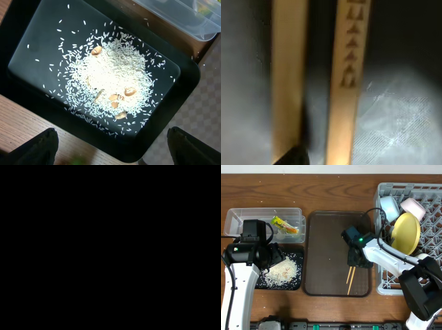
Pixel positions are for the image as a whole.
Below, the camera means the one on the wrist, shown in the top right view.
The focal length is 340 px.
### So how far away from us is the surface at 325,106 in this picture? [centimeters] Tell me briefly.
Depth: 9.8 centimetres.

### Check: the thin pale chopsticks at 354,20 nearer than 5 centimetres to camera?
no

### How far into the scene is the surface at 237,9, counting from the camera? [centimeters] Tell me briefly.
About 8.8 centimetres.

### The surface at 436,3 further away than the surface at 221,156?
no

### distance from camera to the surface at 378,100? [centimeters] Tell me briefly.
Somewhere near 9.5 centimetres.

